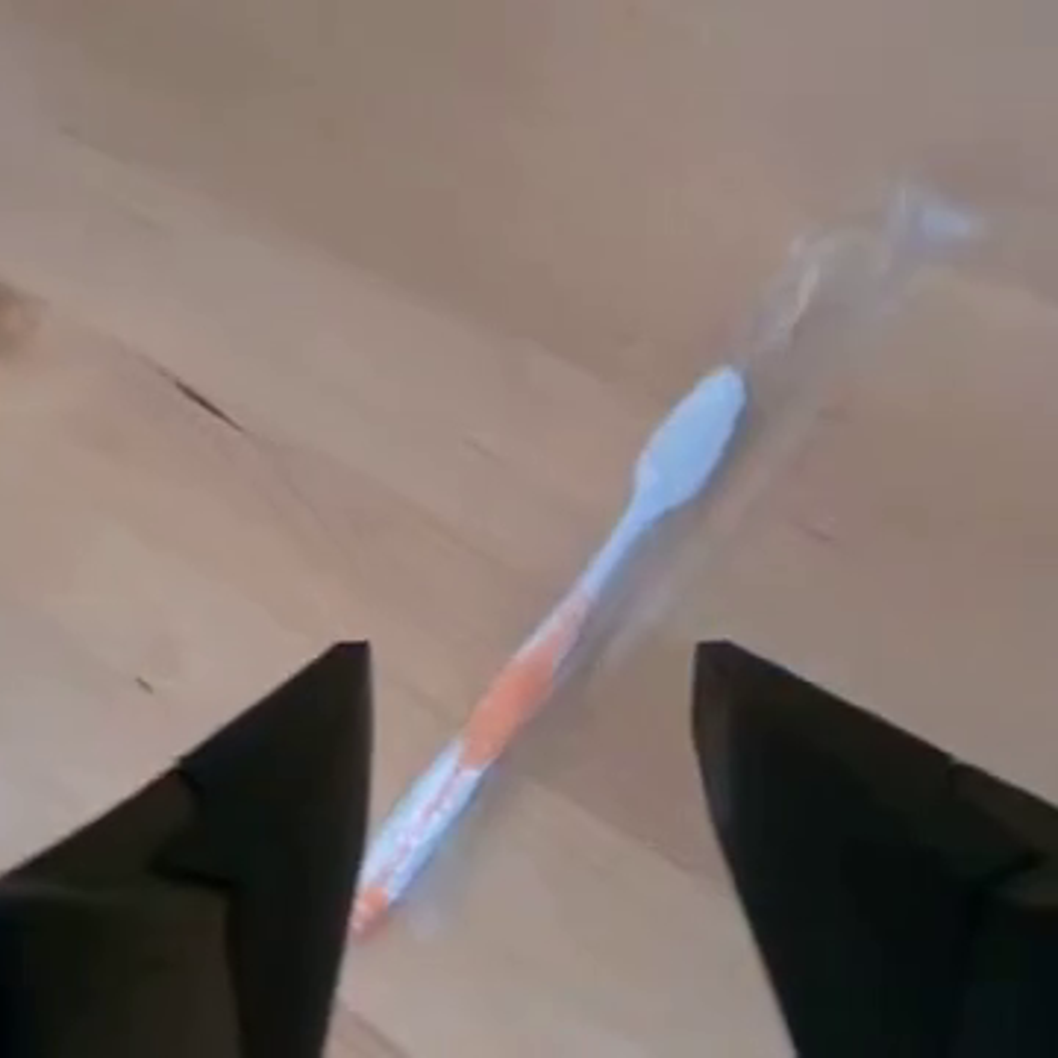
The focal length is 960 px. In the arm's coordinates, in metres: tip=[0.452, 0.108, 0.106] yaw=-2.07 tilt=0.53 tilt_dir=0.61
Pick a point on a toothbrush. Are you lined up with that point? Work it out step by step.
Toothbrush: at (683, 454)
Spot straight below the gripper: (739, 550)
Error right in the picture ≈ -0.009 m
Error up in the picture ≈ 0.021 m
Picture right, in the arm's axes = (cos(yaw), sin(yaw)) = (cos(-2.07), sin(-2.07)) = (-0.479, -0.878)
Picture up, in the arm's axes = (-sin(yaw), cos(yaw)) = (0.878, -0.479)
Move = error right * picture right + error up * picture up = -0.009 * (-0.479, -0.878) + 0.021 * (0.878, -0.479) = (0.023, -0.002) m
Target = tip + move = (0.452, 0.108) + (0.023, -0.002) = (0.475, 0.106) m
Distance to move = sqrt(0.023^2 + (-0.002)^2) = 0.023 m
Lined up (within 0.02 m)? 0.023 >= 0.02, so no
